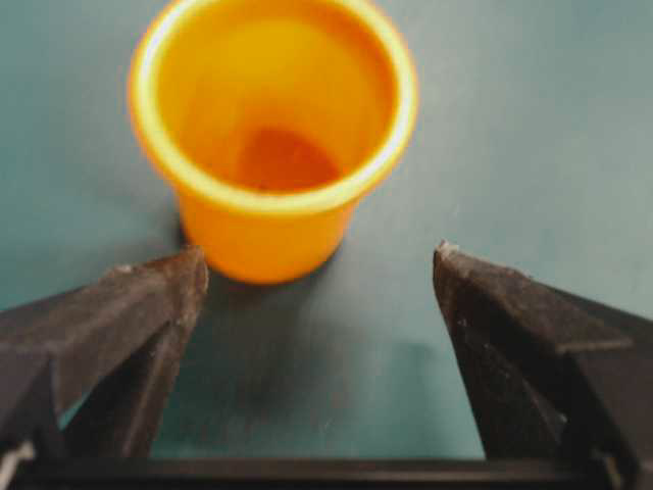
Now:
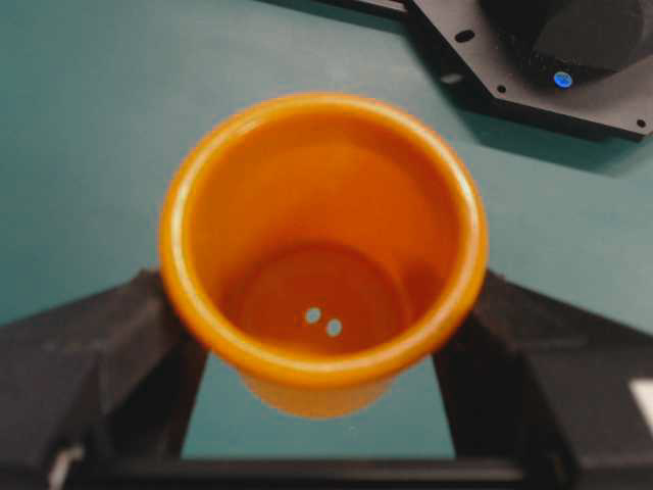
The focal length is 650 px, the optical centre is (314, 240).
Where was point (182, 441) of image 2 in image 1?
on the gripper
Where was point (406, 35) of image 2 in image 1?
out of view
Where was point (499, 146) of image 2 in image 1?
out of view
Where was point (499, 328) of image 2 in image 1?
on the gripper
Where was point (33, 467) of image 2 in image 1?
on the gripper
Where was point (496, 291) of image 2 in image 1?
on the gripper
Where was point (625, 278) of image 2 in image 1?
out of view
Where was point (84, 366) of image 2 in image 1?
on the gripper
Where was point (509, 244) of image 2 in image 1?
out of view
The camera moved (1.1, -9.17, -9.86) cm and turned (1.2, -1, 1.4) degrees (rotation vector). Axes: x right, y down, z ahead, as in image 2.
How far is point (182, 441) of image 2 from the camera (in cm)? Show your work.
Same point in image 1: it moves with the camera, so can't triangulate
Depth ≈ 13.3 cm
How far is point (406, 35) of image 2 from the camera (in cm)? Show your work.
Same point in image 1: out of view, so can't triangulate
Depth ≈ 37.2 cm
